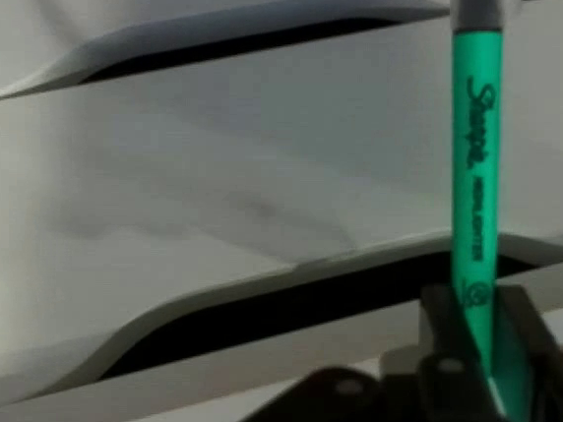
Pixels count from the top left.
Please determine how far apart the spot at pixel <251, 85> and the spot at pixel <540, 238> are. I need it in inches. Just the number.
4.1
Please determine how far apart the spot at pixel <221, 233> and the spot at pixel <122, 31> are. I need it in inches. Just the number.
3.4
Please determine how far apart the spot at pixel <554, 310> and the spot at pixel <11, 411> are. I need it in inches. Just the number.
5.6
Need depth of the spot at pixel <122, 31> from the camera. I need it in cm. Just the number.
25.2
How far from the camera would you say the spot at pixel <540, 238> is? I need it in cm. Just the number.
21.0
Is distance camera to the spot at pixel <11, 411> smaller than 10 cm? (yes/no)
no
